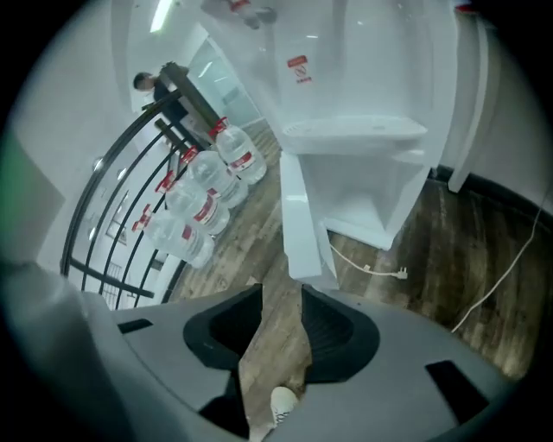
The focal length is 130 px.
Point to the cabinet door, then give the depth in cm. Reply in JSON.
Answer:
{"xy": [302, 225], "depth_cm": 15.2}

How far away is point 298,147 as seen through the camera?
9.08 inches

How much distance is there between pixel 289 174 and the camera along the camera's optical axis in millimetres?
235

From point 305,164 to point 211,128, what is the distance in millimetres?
1188

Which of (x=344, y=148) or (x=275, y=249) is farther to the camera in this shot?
(x=275, y=249)

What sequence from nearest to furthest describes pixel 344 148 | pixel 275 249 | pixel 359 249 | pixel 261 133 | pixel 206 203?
pixel 344 148 < pixel 359 249 < pixel 275 249 < pixel 206 203 < pixel 261 133

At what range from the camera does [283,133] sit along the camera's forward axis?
0.757 ft

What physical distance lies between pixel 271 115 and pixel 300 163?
11.1cm

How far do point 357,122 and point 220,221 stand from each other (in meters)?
0.956

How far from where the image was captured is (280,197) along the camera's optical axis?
828mm

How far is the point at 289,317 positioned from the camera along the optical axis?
445 mm

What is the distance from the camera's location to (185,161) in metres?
0.700

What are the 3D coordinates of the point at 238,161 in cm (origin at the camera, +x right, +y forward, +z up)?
(-30.2, 89.7, 45.3)

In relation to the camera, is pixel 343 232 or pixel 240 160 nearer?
pixel 343 232

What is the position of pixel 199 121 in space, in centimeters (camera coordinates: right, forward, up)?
(-72.2, 89.1, 90.5)

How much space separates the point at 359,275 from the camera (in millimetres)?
412

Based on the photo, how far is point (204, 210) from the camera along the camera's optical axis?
30.69 inches

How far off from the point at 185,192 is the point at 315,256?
0.869 metres
